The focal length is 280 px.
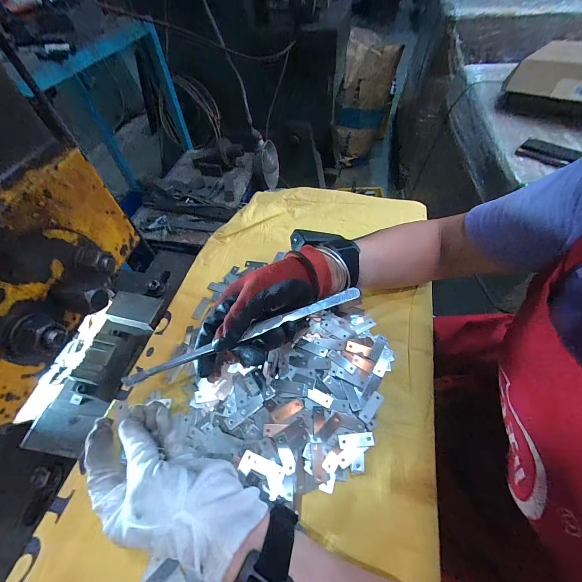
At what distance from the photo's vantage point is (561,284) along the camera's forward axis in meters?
0.217

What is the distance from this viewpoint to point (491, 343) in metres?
0.425

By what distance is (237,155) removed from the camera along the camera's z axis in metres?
0.913

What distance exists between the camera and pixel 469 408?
402 mm

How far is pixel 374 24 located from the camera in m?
1.917

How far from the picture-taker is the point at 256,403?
0.972ft

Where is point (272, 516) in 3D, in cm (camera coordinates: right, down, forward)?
(-1.5, 17.4, 21.6)

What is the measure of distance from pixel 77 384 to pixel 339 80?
134.5cm

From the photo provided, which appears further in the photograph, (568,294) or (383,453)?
(383,453)

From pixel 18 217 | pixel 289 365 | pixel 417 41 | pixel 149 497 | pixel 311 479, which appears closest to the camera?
pixel 18 217

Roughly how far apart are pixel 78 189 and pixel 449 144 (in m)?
1.354

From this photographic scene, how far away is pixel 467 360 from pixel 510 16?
1154 mm

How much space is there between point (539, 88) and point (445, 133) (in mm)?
432

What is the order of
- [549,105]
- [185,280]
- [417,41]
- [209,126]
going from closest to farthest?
[185,280]
[549,105]
[209,126]
[417,41]

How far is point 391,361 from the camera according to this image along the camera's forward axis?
32.4cm

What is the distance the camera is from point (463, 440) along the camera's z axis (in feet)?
1.264

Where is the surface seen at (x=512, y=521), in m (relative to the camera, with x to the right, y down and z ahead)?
(0.262, 0.273, 0.330)

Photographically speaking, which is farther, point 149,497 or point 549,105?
point 549,105

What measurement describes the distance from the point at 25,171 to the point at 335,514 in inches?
13.74

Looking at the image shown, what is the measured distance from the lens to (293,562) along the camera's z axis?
193mm

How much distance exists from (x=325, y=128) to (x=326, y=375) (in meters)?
1.451

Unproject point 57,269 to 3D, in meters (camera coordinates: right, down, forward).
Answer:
(-0.157, -0.014, 0.189)

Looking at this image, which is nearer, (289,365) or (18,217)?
(18,217)
